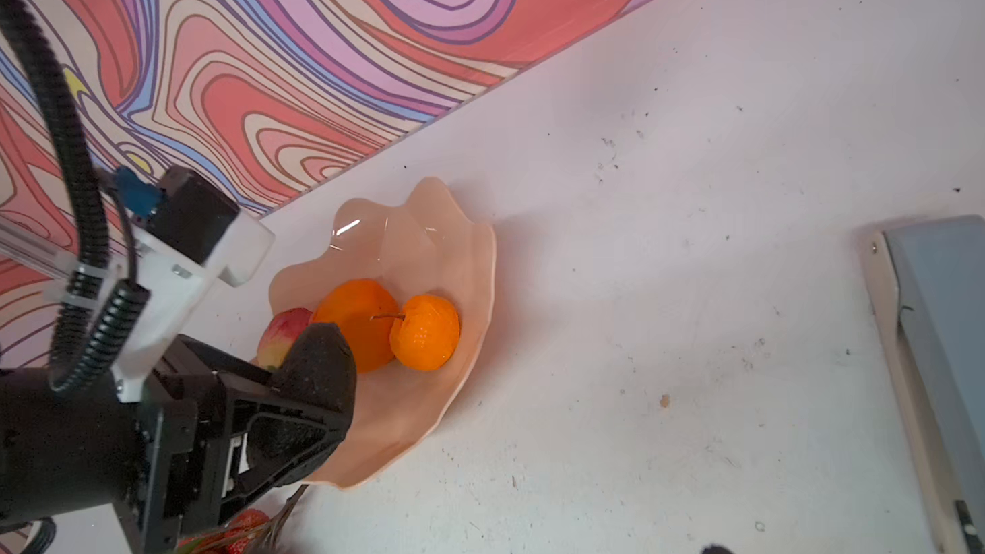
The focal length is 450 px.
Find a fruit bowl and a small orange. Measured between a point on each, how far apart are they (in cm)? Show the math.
Fruit bowl: pixel (414, 247), depth ≈ 41.8 cm
Small orange: pixel (360, 300), depth ≈ 36.3 cm
Gap across the image ≈ 5.9 cm
Depth gap = 41.8 − 36.3 = 5.5 cm
Distance = √(gap across the image² + depth gap²) = √(5.9² + 5.5²) = 8.1 cm
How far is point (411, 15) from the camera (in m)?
0.497
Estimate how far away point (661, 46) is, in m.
0.421
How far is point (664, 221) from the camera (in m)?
0.339
